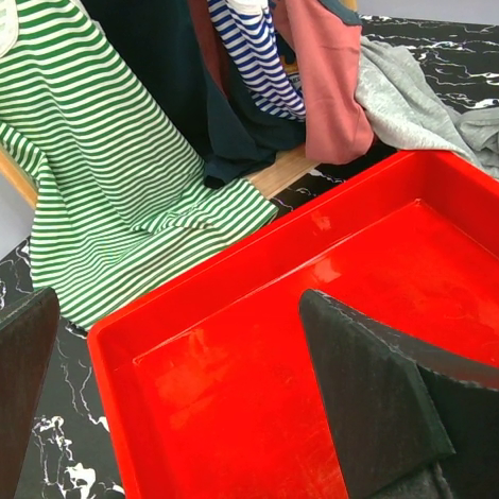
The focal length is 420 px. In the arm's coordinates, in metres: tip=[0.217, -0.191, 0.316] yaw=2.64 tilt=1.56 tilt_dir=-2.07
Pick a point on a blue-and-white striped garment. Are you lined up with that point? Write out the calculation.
Blue-and-white striped garment: pixel (240, 13)
Where the gripper would land if lowered straight down: (300, 474)
Error right in the image ≈ 0.036 m, after correcting for the viewing angle (in raw pixels, the point is left of the landing spot)
Error up in the image ≈ 0.291 m
Image right, in the arm's axes = (cos(yaw), sin(yaw)) = (cos(2.64), sin(2.64)) = (-0.877, 0.481)
Image up, in the arm's axes = (-sin(yaw), cos(yaw)) = (-0.481, -0.877)
Move = error right × image right + error up × image up = 0.036 × (-0.877, 0.481) + 0.291 × (-0.481, -0.877) = (-0.172, -0.238) m
Goal = tip + move = (0.217, -0.191) + (-0.172, -0.238) = (0.045, -0.429) m
Length of the move = √((-0.172)² + (-0.238)²) = 0.294 m
Lined up (within 0.02 m)? 0.294 ≥ 0.02, so no
